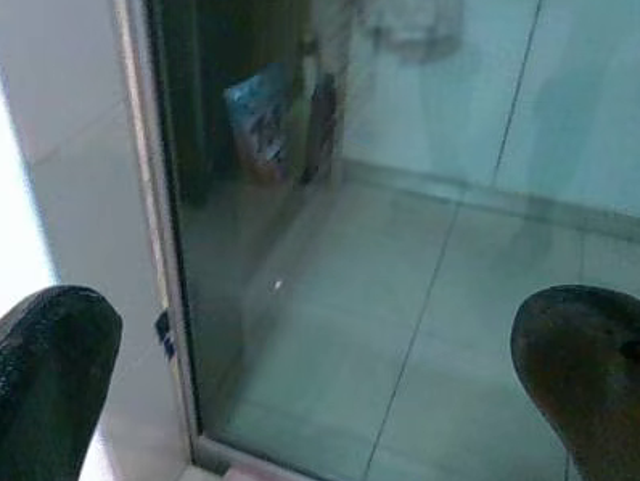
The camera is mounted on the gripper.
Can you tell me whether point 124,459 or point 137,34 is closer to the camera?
Point 137,34

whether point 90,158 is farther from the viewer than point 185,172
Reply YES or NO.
NO

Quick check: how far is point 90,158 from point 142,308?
222 mm

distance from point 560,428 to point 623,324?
23 mm

